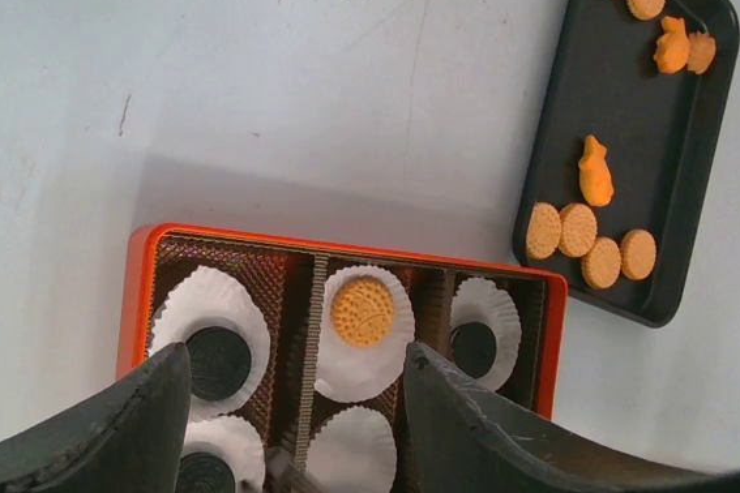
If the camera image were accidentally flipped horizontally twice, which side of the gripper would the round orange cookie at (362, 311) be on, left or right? right
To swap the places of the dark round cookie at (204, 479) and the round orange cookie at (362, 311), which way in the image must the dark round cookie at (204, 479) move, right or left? right
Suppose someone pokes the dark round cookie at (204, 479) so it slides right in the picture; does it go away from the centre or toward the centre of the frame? toward the centre
